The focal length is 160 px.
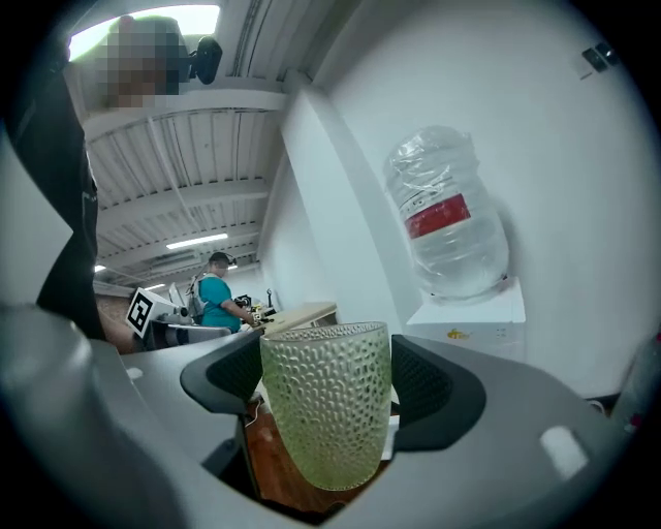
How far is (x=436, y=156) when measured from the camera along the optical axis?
29.1cm

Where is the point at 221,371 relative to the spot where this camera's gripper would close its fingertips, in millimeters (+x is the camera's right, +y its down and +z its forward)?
(-35, -10, -61)

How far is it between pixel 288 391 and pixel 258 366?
0.077ft

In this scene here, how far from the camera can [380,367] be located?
0.064 metres

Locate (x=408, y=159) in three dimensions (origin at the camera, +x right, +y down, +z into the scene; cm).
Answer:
(21.6, -27.7, 35.7)

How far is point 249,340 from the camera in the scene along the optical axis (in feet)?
0.222

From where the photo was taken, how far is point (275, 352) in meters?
0.061

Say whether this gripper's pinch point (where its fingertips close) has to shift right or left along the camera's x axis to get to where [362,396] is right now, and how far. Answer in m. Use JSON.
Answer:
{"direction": "right", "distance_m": 0.021}

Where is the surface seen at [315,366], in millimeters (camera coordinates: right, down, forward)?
(-6, 42, 55)

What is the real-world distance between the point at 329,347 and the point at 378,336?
0.025 m

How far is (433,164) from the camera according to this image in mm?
302

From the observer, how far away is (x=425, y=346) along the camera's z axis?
0.056 metres

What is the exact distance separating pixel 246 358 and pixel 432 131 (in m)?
0.523

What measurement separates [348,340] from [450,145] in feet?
1.492

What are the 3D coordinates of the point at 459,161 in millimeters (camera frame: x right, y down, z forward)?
(292, -223, 256)

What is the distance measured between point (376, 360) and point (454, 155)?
1.434ft

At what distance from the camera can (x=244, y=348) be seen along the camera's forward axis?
61 millimetres

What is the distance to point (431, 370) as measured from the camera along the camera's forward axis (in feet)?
0.148

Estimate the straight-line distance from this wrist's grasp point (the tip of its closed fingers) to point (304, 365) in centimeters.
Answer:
5.2

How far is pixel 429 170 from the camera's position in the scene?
1.031 ft
